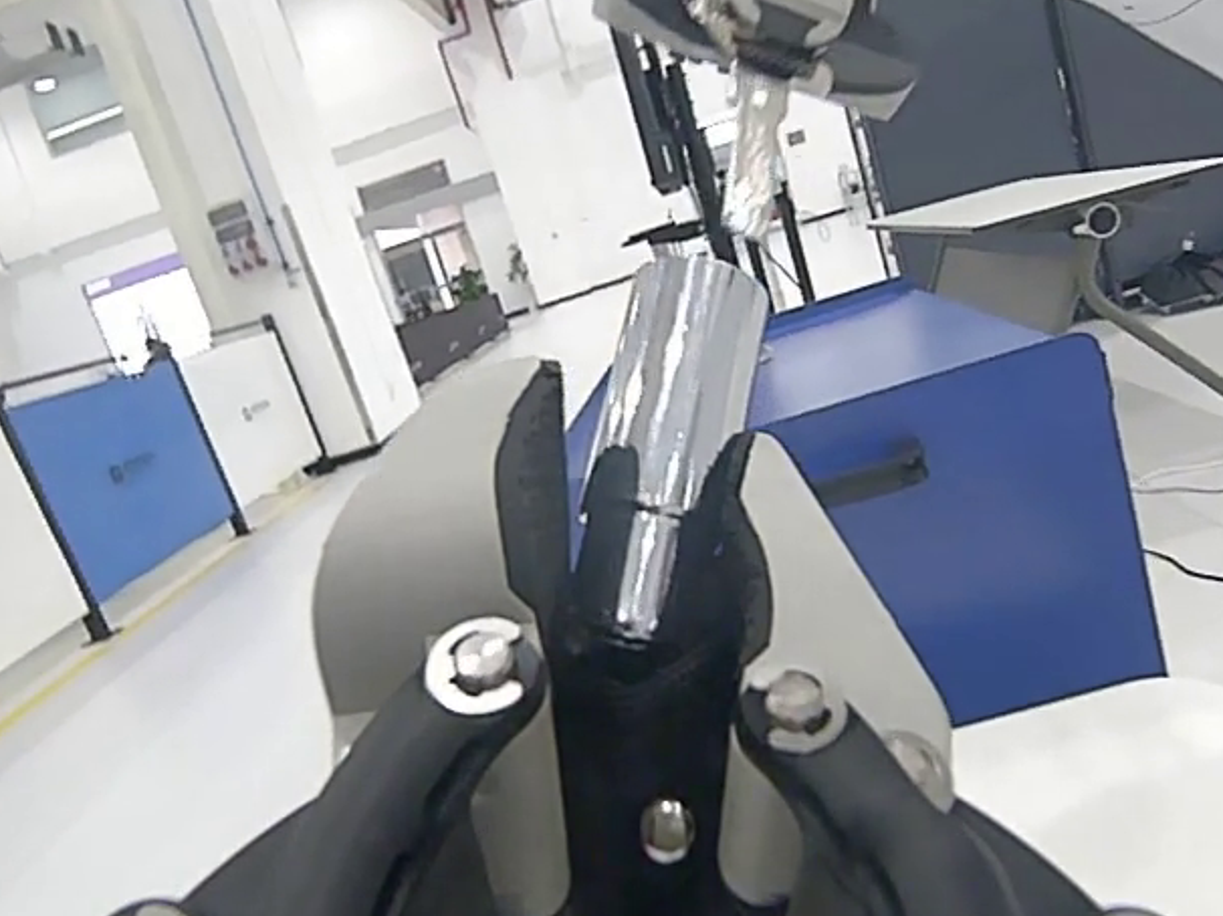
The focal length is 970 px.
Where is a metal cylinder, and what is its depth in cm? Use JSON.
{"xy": [673, 412], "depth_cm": 12.0}
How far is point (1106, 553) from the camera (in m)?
0.669
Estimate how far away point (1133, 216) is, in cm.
377.8
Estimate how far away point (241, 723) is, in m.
2.688
